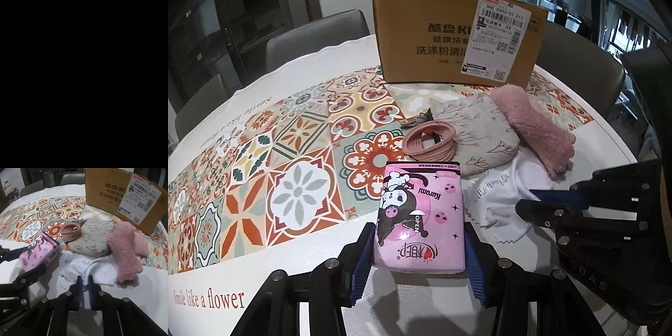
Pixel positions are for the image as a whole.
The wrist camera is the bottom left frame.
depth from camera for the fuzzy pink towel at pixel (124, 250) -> about 97 mm
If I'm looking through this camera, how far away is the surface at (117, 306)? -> about 59 mm
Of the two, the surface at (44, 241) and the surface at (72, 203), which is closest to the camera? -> the surface at (44, 241)
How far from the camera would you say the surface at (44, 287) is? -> about 117 mm
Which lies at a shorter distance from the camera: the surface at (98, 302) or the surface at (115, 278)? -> the surface at (98, 302)
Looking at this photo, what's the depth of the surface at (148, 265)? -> about 131 mm
